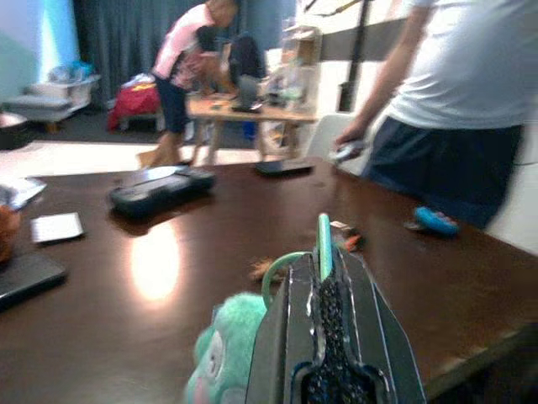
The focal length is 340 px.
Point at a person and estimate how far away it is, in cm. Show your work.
Position in the image: (454, 101)
Edge pixels: (389, 55), (522, 128)
Apparent span = √((522 − 389)² + (128 − 55)²) = 152 px
True span ≈ 38.3 cm
Distance = focal length × true span ÷ apparent span = 340 × 38.3 ÷ 152 = 85.7 cm
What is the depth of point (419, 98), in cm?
86.9
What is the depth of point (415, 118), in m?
0.885
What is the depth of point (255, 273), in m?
0.451
